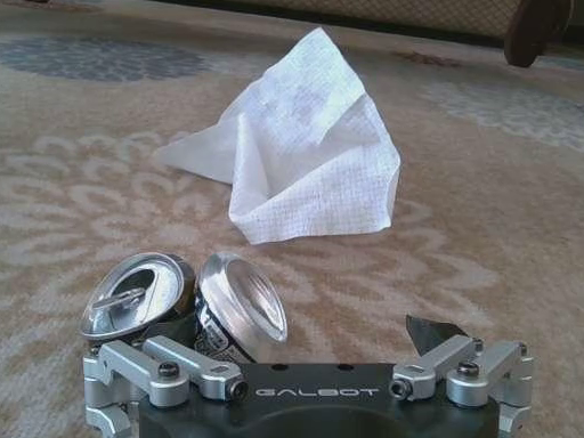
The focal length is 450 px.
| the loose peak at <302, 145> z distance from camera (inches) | 13.7 |
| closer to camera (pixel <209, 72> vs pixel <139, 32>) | pixel <209, 72> |
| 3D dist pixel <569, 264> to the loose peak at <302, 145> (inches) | 9.0 |
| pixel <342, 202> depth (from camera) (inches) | 12.2 |
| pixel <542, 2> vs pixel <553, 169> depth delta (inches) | 29.9 |
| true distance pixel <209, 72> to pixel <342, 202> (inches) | 22.3 |
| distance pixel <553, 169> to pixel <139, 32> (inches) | 37.3 |
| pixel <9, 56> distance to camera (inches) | 28.1 |
